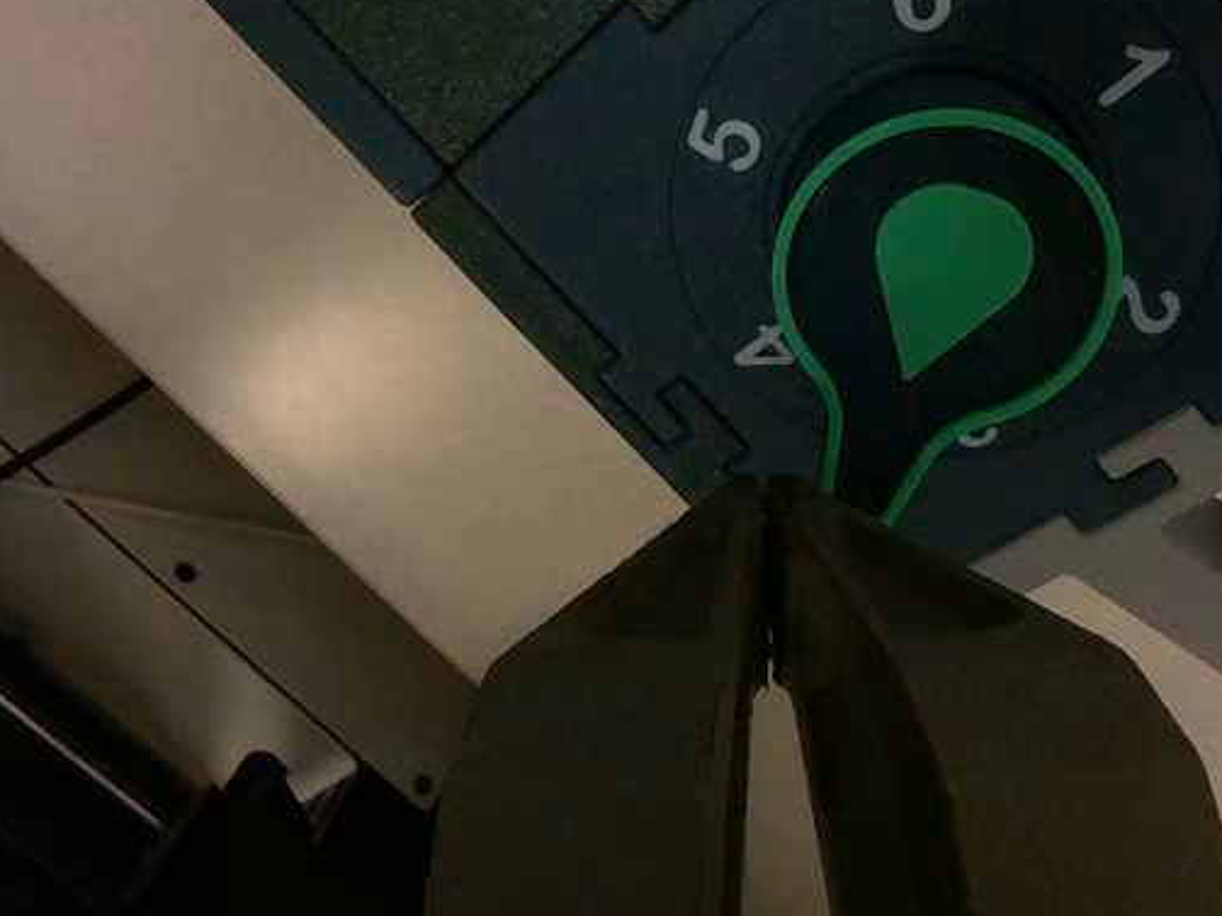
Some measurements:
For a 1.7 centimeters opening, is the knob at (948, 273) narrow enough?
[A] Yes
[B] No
[B]

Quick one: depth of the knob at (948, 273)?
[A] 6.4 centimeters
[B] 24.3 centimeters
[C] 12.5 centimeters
[C]

